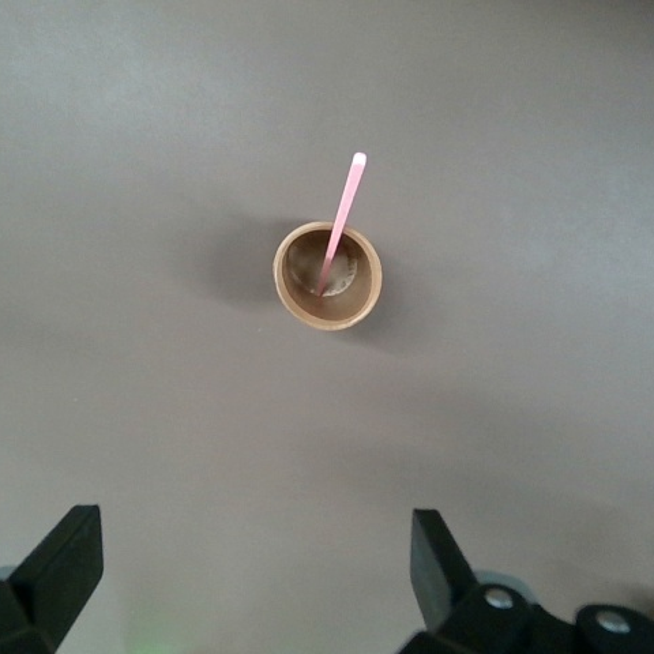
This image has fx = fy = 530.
Side of the thin pink chopstick seen at [341, 220] the gripper is on (as seen in the image): left
Going from the thin pink chopstick seen at [341, 220] to the tan wooden cup seen at [290, 294] in camera left/right, up/down and forward/back terms: 3.5 centimetres to the left, 4.8 centimetres down and 5.1 centimetres forward.
